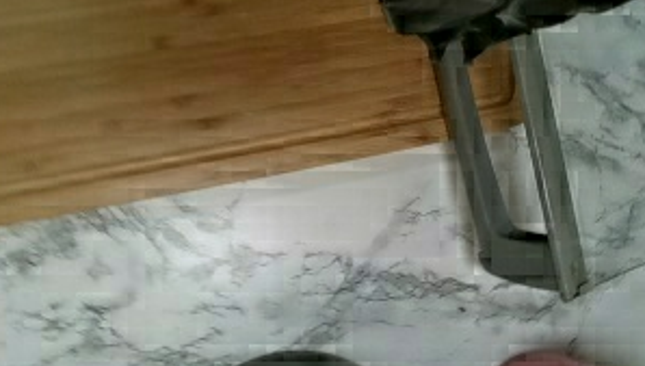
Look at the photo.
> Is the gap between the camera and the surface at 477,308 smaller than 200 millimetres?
no
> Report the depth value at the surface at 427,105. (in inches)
16.3 inches
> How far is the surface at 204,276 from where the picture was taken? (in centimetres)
40.1 centimetres
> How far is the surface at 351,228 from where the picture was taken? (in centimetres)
42.0 centimetres
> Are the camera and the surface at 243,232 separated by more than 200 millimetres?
yes
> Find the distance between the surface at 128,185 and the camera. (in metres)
0.380 metres
